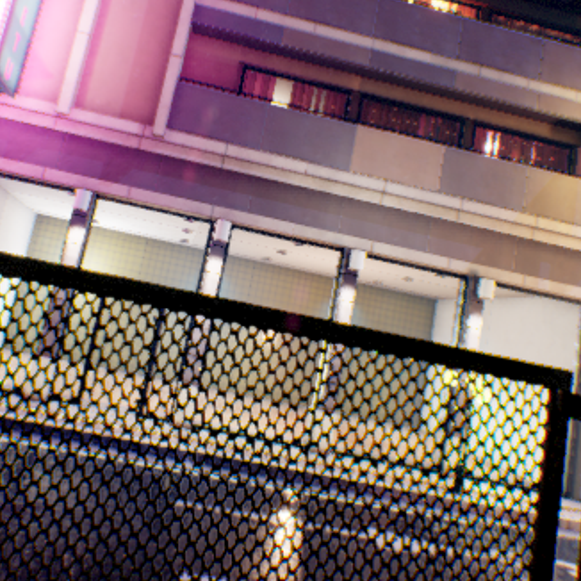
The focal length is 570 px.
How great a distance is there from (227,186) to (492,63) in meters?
6.77

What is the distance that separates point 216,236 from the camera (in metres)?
11.4

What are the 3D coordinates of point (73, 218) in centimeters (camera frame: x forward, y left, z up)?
(1111, 442, 150)

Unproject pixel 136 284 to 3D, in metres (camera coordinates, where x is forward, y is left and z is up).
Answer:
(1.81, 0.50, 0.03)

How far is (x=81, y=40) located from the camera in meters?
10.8

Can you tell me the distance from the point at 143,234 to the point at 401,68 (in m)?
9.64

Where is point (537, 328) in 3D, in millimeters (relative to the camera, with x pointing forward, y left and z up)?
(15228, -6118, -843)

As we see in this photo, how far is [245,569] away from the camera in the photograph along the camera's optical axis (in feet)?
20.3

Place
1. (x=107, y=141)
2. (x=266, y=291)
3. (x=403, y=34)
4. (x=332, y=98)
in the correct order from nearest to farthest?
1. (x=107, y=141)
2. (x=403, y=34)
3. (x=332, y=98)
4. (x=266, y=291)

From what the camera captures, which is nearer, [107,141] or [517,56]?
[107,141]

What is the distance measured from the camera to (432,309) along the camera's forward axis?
20.8 m

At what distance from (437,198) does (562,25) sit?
6.78m

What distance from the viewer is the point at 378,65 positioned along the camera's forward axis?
40.7 ft

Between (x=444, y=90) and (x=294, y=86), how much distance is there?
361cm

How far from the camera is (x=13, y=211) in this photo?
15.2 metres

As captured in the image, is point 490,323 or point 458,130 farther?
point 490,323

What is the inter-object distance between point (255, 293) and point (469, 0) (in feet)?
35.2

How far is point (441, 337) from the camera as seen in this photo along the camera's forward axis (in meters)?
20.0

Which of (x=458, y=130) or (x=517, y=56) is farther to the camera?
(x=458, y=130)

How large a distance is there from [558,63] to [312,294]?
10.1 metres

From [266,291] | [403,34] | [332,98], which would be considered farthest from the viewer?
[266,291]

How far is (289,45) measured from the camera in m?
12.0

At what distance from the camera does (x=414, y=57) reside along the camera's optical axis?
12.6 meters
